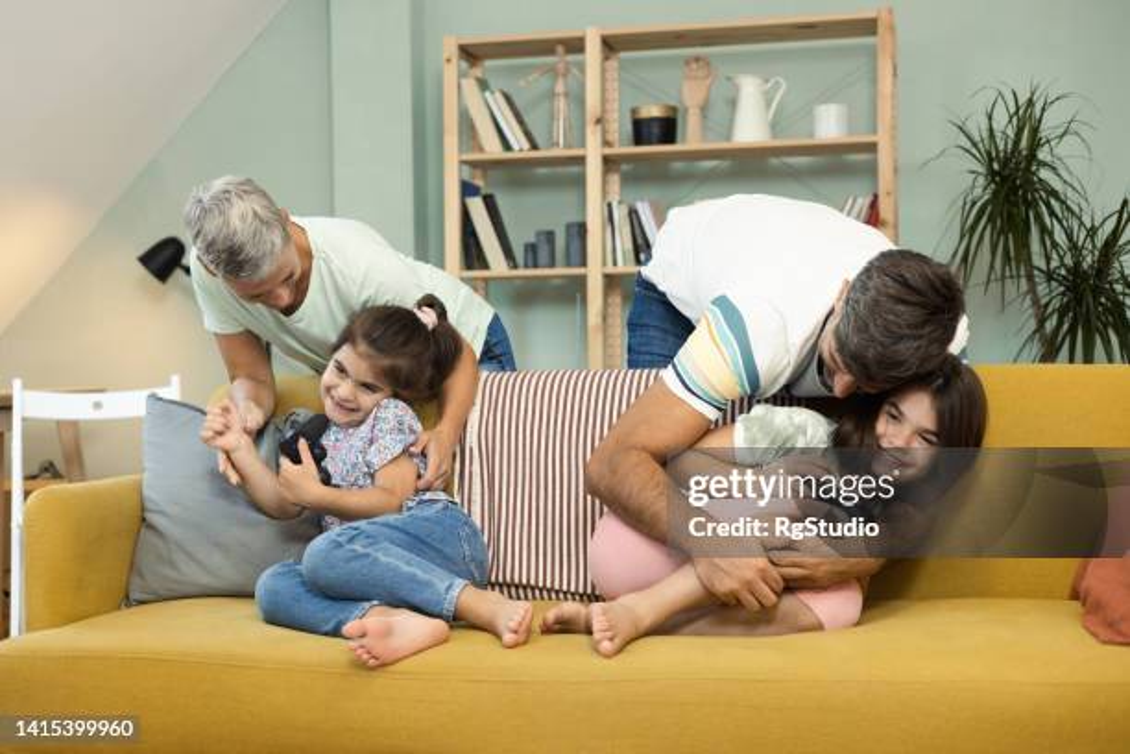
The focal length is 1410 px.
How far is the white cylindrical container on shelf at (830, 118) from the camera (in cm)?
463.3
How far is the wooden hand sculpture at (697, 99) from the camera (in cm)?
477.7
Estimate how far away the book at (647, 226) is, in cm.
473.4
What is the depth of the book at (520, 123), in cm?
485.5
